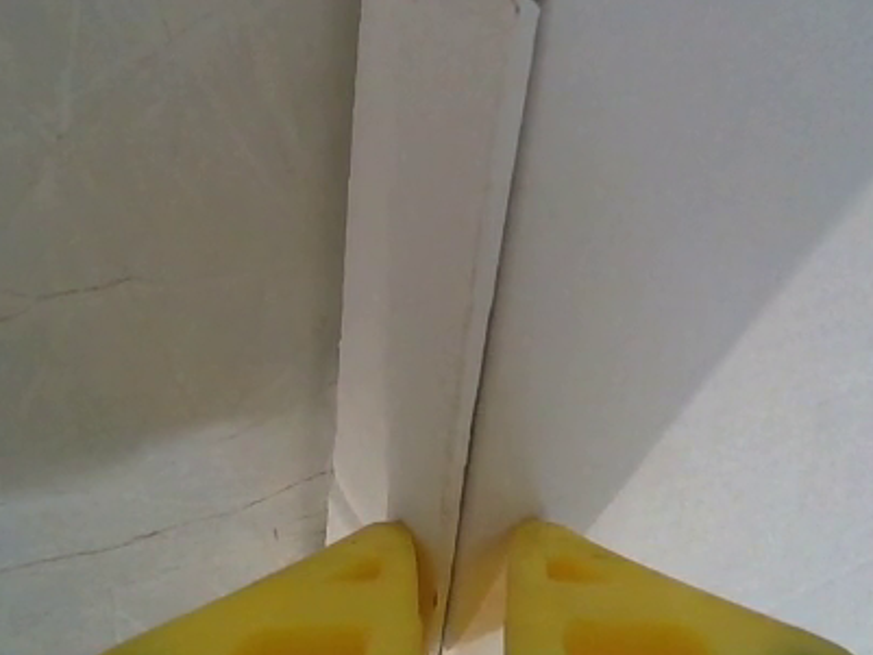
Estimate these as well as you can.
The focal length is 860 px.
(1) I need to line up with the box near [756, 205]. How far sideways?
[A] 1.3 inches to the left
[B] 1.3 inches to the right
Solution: [B]
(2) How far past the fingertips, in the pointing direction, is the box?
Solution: 0.7 inches.
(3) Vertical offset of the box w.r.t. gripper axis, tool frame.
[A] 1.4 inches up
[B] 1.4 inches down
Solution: [A]
